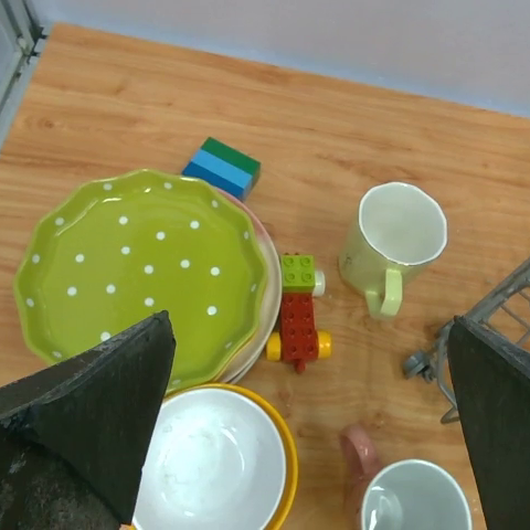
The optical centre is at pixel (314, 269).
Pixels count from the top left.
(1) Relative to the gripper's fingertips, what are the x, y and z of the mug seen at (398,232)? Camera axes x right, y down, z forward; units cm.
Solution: (8.5, -5.5, 32.8)
